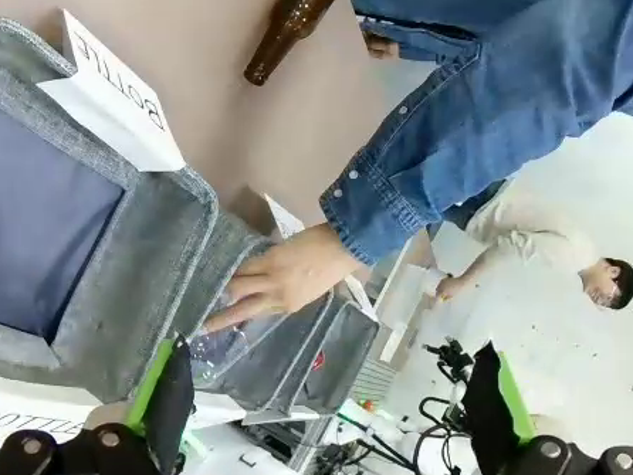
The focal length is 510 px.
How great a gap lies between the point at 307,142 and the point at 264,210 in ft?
0.386

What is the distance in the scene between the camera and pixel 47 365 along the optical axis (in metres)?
0.420

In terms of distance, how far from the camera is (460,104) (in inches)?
18.42

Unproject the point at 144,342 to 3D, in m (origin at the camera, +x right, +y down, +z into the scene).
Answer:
(-0.154, 0.095, 0.437)

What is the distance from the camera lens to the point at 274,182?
701 millimetres

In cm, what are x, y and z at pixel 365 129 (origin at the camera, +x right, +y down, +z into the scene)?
(8.6, -18.8, 88.2)

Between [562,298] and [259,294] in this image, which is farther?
[562,298]

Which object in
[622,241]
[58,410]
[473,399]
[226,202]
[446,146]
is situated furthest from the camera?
[622,241]

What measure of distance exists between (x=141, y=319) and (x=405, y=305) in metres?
1.851

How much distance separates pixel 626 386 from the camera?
3.003 m

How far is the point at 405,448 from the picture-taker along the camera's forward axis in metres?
1.960

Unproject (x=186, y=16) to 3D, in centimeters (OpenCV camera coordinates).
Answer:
(-12.3, -21.2, 45.0)

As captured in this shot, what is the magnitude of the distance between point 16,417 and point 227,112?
1.266ft

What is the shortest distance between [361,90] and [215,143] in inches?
13.49

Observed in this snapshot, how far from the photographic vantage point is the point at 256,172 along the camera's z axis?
2.150ft

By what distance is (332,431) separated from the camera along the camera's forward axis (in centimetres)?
197.0

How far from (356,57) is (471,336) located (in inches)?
116.19

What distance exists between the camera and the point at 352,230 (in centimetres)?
49.7

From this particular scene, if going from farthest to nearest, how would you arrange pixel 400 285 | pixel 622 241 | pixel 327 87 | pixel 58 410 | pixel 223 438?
pixel 622 241 → pixel 400 285 → pixel 223 438 → pixel 327 87 → pixel 58 410

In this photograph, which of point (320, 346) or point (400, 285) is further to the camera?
point (400, 285)

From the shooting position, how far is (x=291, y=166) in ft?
2.375

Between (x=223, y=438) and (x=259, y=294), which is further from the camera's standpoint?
(x=223, y=438)

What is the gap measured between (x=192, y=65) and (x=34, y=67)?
0.211 m
